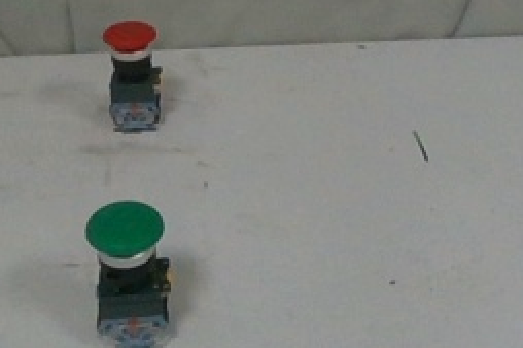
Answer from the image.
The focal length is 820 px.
### Of the red-capped button at (126, 38) and the green button at (126, 229), which has the smaller depth?
the green button

### Not the length, the width: how wide is the green button at (126, 229) (centimeters)?
3.6 centimetres

